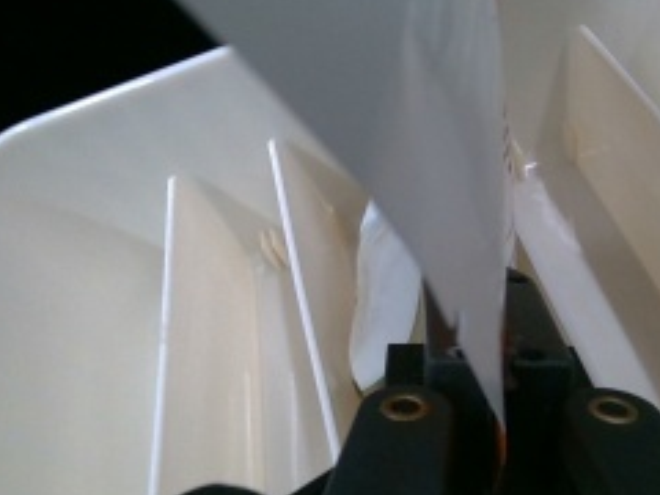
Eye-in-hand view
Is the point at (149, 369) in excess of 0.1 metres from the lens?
Yes
